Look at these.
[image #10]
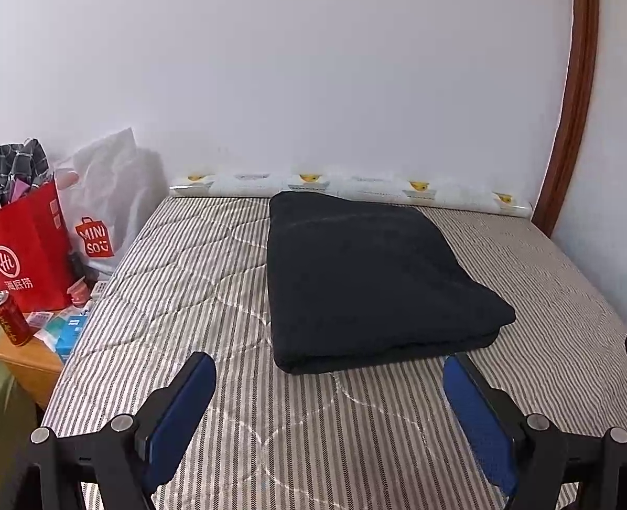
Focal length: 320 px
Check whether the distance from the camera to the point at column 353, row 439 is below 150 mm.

No

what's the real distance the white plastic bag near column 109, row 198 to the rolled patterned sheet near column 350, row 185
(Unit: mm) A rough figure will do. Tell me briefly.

~506 mm

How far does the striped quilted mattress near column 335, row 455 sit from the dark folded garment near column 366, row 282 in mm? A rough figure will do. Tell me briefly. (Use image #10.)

roughly 179 mm

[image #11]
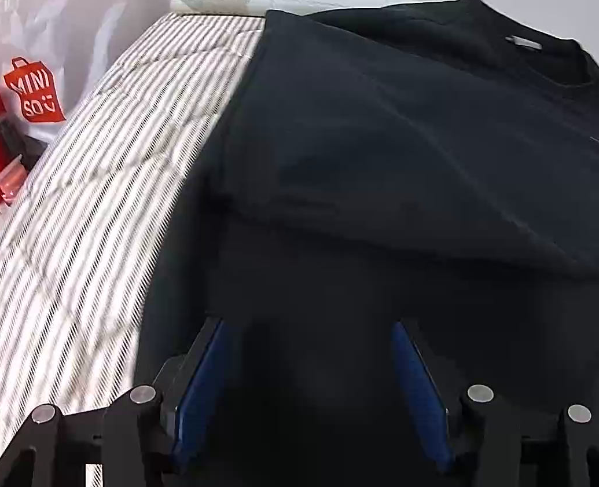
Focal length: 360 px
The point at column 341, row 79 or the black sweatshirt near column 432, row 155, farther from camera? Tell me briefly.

The point at column 341, row 79 is the farther one.

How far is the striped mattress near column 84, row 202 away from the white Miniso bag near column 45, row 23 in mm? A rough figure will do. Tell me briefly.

I'd say 263 mm.

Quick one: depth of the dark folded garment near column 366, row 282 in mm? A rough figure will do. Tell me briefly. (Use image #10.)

Around 339 mm.

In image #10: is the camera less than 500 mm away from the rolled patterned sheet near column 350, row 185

No

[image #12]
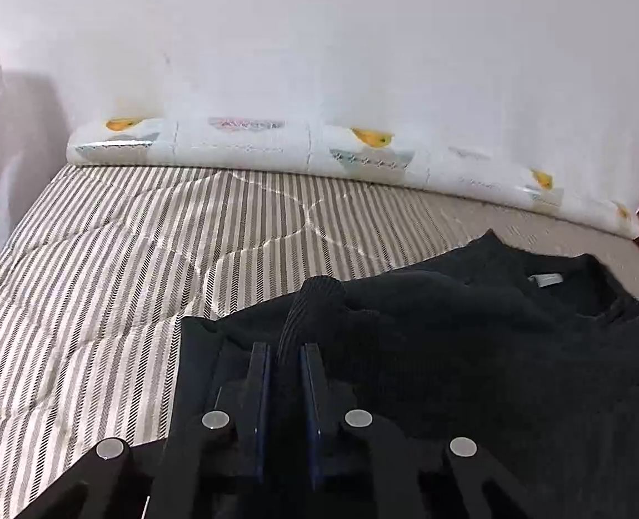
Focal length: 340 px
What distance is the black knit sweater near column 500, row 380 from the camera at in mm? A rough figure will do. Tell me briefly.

About 174 mm.

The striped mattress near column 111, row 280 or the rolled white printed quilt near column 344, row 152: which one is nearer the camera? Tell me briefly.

The striped mattress is in front.

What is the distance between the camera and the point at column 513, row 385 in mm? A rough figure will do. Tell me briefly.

Roughly 173 mm.

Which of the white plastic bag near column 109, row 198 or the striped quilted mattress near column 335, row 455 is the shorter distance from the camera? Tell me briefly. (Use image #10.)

The striped quilted mattress is closer.

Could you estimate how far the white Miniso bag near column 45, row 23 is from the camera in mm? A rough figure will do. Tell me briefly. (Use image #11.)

Estimated at 251 mm.

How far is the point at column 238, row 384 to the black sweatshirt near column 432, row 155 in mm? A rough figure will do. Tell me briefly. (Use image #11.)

Approximately 149 mm.

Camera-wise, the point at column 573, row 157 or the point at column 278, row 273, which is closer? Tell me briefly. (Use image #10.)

Closer: the point at column 278, row 273

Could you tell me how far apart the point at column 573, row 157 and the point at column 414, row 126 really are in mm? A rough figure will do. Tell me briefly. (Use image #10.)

They're about 481 mm apart.

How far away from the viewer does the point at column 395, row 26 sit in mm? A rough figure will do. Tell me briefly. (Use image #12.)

The point at column 395, row 26 sits about 275 mm away.

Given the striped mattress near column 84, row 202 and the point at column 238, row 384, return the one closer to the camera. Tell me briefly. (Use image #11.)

The point at column 238, row 384 is nearer the lens.

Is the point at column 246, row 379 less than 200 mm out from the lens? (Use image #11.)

Yes

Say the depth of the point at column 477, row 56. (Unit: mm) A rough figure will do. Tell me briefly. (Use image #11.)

Maybe 294 mm.

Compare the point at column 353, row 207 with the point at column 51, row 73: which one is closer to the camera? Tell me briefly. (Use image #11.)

The nearer one is the point at column 353, row 207.

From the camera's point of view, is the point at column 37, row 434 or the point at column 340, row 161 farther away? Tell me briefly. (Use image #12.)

The point at column 340, row 161 is more distant.

